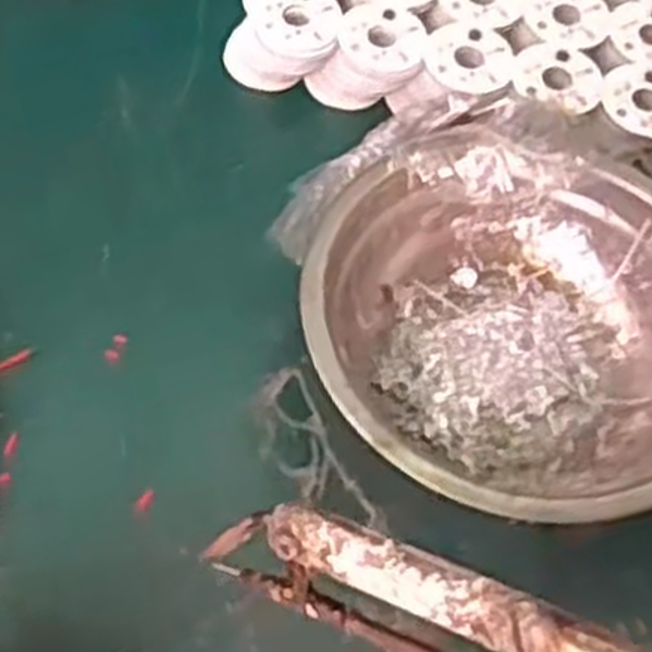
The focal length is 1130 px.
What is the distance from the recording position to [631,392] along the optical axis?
373 millimetres

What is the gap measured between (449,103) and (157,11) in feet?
0.403

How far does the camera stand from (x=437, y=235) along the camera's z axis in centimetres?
38.9

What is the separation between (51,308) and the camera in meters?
0.366

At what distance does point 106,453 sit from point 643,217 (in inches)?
7.28

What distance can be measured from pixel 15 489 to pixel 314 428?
0.310ft

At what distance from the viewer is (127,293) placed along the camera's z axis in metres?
0.374

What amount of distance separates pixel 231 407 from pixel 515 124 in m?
0.130

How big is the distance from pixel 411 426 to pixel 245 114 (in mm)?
135

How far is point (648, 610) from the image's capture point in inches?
13.86

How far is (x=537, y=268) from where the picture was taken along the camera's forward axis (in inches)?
15.55

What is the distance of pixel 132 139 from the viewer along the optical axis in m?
0.404

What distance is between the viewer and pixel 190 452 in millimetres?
354

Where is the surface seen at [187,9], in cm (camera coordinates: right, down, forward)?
(-5.4, -12.4, 43.6)

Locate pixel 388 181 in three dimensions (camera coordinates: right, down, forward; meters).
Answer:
(0.019, -0.047, 0.370)

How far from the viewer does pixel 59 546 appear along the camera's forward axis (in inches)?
13.12

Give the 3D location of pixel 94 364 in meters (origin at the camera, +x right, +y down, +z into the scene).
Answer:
(-0.075, 0.012, 0.360)

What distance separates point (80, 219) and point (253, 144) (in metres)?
0.071
